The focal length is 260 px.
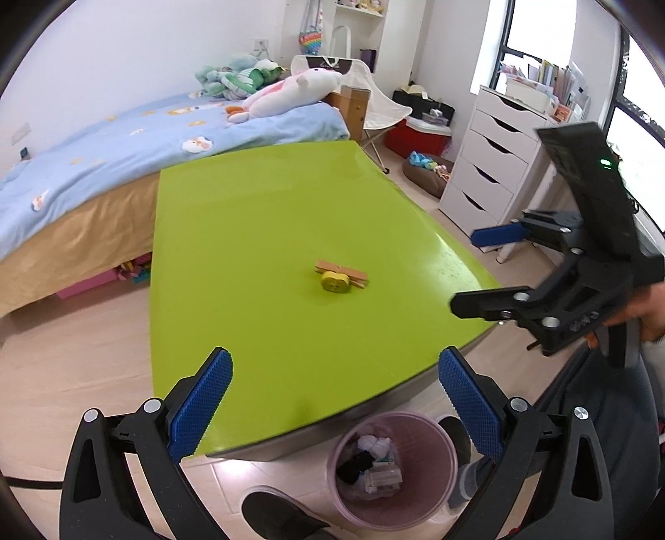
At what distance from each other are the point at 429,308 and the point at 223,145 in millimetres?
569

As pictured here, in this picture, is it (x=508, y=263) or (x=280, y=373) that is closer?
(x=280, y=373)

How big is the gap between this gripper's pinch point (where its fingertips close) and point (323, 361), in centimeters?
10.7

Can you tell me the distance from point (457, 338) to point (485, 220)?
3.106 feet

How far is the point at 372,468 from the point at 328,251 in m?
0.449

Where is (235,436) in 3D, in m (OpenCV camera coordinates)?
(-0.082, 0.128, 0.171)

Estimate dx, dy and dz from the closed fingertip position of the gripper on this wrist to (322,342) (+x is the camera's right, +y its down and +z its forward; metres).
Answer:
(-0.013, 0.025, 0.112)

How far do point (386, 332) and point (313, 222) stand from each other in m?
0.196

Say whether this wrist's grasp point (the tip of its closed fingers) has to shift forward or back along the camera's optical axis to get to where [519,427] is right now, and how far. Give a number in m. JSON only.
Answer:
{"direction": "back", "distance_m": 0.078}

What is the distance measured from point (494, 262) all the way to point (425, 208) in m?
0.438

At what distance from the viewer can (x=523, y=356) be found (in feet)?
2.263

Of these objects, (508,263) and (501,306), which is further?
(508,263)

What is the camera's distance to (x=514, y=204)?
823mm

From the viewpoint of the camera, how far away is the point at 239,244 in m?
0.321

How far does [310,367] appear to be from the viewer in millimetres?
224

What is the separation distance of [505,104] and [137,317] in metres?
1.510

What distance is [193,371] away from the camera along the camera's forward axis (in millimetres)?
204

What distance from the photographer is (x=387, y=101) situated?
1.220m

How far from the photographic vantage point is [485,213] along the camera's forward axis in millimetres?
965

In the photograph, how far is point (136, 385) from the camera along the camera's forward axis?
0.487m

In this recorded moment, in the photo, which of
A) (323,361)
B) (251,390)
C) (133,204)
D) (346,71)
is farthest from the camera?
(346,71)

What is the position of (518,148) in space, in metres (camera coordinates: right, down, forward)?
(0.698, -0.510, 0.692)

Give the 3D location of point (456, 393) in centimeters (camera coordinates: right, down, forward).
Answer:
(5.0, 4.6, 9.0)

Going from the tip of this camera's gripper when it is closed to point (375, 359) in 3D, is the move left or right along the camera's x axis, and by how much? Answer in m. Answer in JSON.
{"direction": "right", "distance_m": 0.038}

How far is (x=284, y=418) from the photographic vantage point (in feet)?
0.620

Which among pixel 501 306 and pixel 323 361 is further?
pixel 323 361

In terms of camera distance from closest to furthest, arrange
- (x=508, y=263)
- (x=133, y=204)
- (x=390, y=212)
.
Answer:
1. (x=390, y=212)
2. (x=133, y=204)
3. (x=508, y=263)
